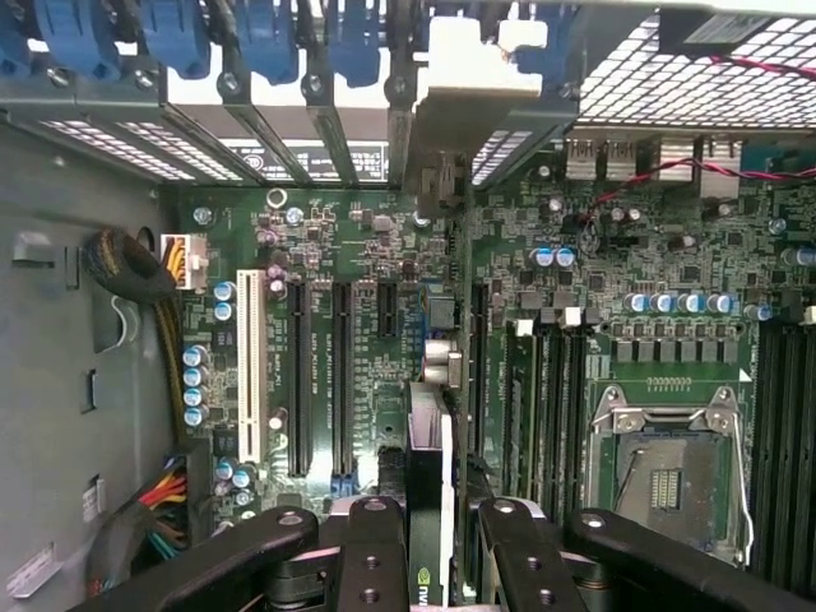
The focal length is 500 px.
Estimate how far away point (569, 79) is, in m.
0.122
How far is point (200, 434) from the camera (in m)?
0.233
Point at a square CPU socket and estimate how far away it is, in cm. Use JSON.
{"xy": [670, 473], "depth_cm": 24.3}
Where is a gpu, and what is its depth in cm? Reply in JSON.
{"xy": [427, 440], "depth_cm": 12.8}
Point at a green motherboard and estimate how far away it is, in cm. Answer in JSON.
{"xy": [371, 255], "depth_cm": 23.3}
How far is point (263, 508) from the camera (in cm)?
23.7
